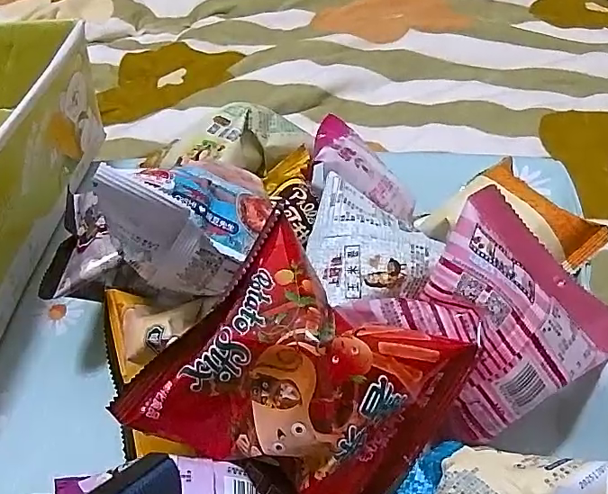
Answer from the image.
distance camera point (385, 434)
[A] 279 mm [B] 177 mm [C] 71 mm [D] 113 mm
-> A
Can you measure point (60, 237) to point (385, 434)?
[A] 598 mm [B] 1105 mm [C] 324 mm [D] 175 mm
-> C
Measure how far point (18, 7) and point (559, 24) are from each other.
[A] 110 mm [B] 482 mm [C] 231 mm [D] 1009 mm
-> D
